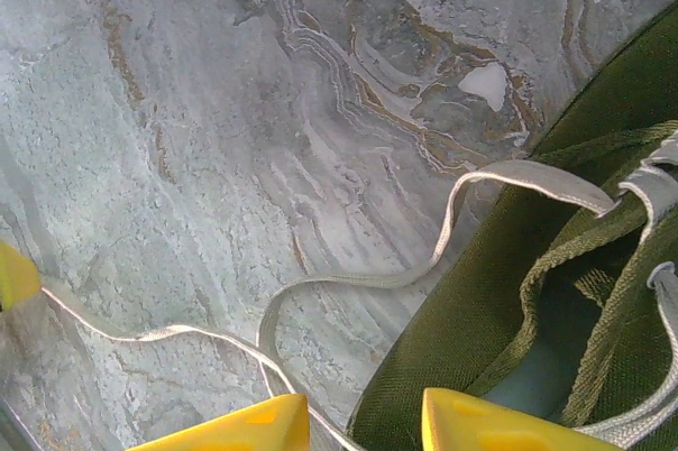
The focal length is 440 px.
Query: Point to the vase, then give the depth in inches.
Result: There isn't a vase in this view.
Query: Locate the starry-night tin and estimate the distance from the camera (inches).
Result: I can't find the starry-night tin in this picture.
Query: Where in the image do you see a shoe, and how far from the camera (in inches)?
Result: (483, 312), 5.6 inches
